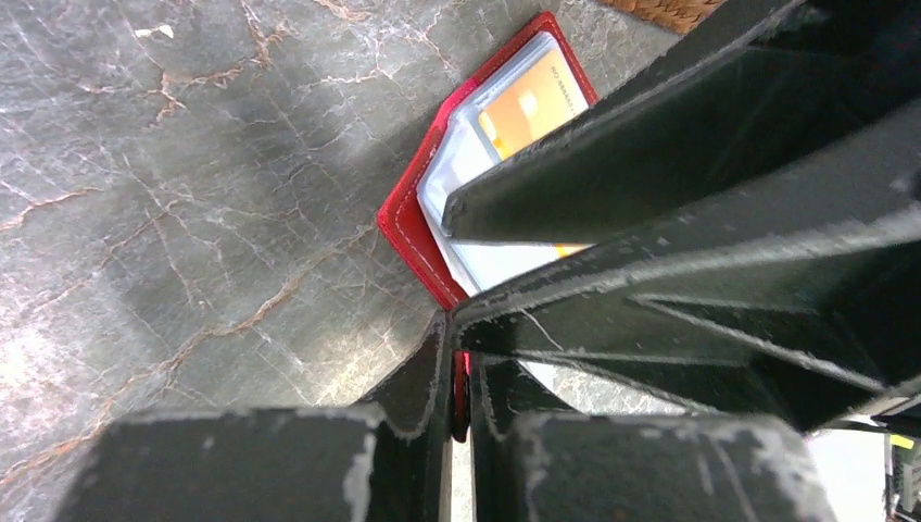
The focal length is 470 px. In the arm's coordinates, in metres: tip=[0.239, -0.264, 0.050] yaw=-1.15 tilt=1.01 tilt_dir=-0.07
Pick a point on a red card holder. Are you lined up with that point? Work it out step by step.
Red card holder: pixel (401, 220)
Going straight down, the gripper lands at: (461, 321)
Error right in the image: about -0.001 m
Error up in the image: about 0.033 m
Image right, in the arm's axes = (cos(yaw), sin(yaw)) = (cos(-1.15), sin(-1.15)) = (0.408, -0.913)
Image up, in the arm's axes = (-sin(yaw), cos(yaw)) = (0.913, 0.408)
Move = error right * image right + error up * image up = -0.001 * (0.408, -0.913) + 0.033 * (0.913, 0.408) = (0.030, 0.014) m
Goal = tip + move = (0.239, -0.264) + (0.030, 0.014) = (0.269, -0.250) m
Distance to move = sqrt(0.030^2 + 0.014^2) = 0.033 m
Lined up (within 0.02 m)? 0.033 >= 0.02, so no
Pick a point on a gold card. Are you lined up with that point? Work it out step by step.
Gold card: pixel (542, 100)
Going straight down, the gripper lands at: (461, 321)
Error right in the image: about 0.068 m
Error up in the image: about 0.088 m
Image right, in the arm's axes = (cos(yaw), sin(yaw)) = (cos(-1.15), sin(-1.15)) = (0.408, -0.913)
Image up, in the arm's axes = (-sin(yaw), cos(yaw)) = (0.913, 0.408)
Move = error right * image right + error up * image up = 0.068 * (0.408, -0.913) + 0.088 * (0.913, 0.408) = (0.108, -0.026) m
Goal = tip + move = (0.239, -0.264) + (0.108, -0.026) = (0.347, -0.290) m
Distance to move = sqrt(0.108^2 + (-0.026)^2) = 0.111 m
Lined up (within 0.02 m)? 0.111 >= 0.02, so no
